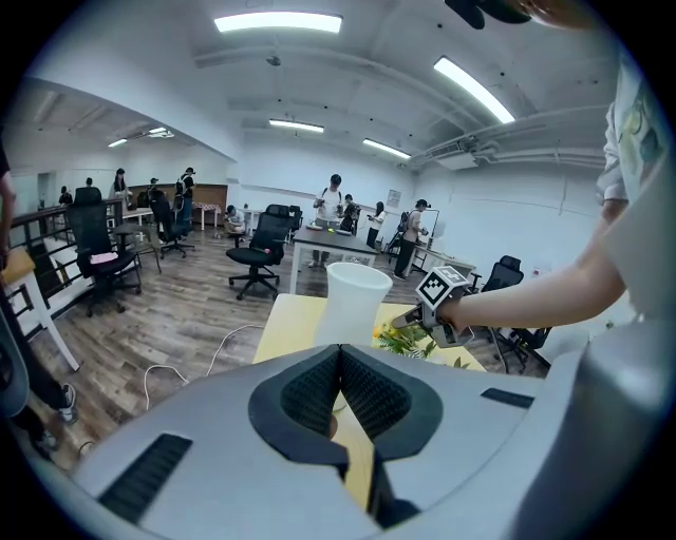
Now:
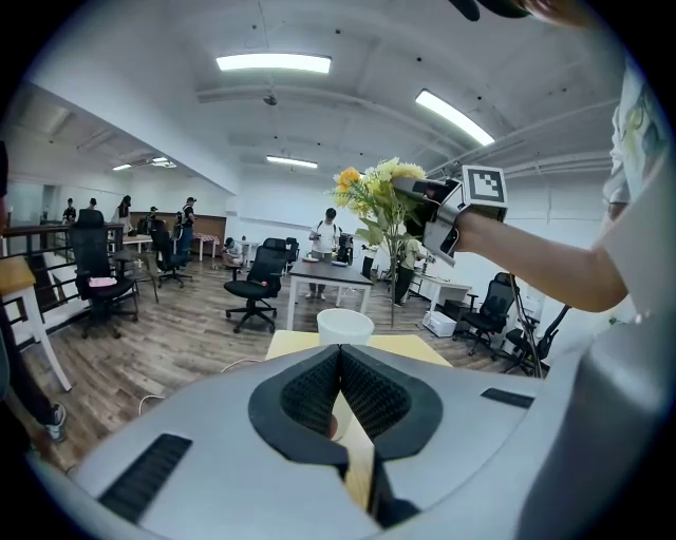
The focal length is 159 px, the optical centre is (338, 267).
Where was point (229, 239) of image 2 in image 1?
[231, 207]
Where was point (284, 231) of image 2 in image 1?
[287, 198]
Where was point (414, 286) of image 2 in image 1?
[418, 261]
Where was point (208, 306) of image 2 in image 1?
[211, 274]
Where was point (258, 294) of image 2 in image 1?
[261, 261]
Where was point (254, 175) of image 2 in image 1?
[256, 140]
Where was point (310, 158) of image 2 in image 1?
[316, 122]
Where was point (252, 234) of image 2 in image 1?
[255, 202]
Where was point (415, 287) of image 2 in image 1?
[419, 262]
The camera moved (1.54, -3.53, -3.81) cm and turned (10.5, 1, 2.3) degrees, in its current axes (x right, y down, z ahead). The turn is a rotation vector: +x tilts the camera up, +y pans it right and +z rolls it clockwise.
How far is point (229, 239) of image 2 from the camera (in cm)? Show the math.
In image 1: (231, 207)
Lens distortion: too large to triangulate
Depth by eye ≈ 372.9 cm
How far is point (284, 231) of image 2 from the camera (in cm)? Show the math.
In image 1: (287, 198)
Lens distortion: small
Without the rotation = (287, 198) rotated by (-10.5, -1, -2.3) degrees = (285, 232)
Shift in x = 285 - 284 = 1 px, too small to triangulate
Depth by eye ≈ 553.6 cm
